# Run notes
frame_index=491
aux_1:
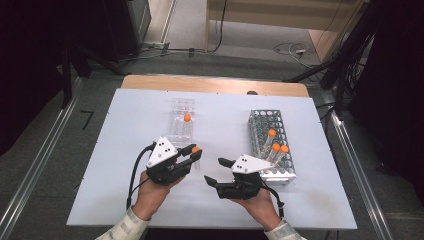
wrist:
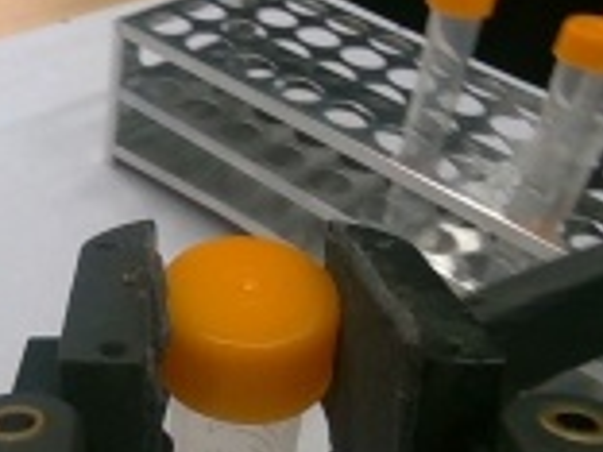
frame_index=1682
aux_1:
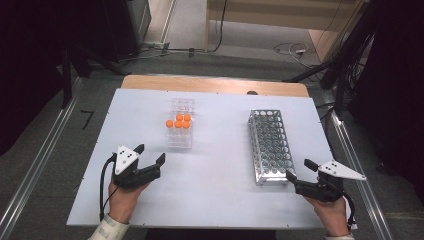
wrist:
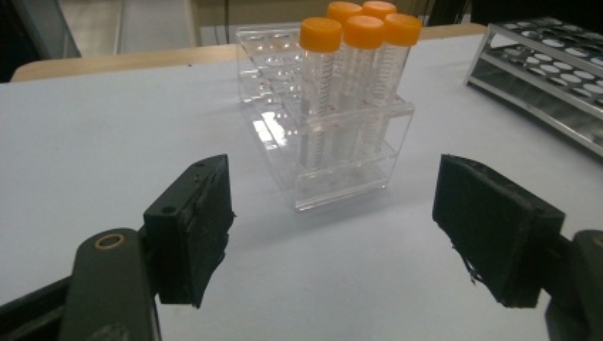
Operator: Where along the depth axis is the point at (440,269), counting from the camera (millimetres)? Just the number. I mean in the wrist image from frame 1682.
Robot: 194
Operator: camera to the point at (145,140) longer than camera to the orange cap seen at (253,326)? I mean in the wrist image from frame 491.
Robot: yes
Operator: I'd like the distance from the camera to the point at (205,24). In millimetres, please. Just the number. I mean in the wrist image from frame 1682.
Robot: 1436
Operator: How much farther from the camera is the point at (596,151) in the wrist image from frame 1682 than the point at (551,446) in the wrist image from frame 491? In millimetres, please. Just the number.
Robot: 208
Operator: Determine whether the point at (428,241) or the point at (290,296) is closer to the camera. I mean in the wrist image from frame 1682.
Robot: point at (290,296)
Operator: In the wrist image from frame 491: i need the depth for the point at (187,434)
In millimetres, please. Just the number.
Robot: 100
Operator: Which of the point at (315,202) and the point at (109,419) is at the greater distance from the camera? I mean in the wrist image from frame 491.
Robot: point at (315,202)
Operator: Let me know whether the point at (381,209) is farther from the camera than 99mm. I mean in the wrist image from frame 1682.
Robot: yes
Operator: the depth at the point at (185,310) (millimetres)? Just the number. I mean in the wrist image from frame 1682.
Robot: 165
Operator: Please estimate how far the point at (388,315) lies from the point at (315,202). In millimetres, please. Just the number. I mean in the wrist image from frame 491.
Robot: 246
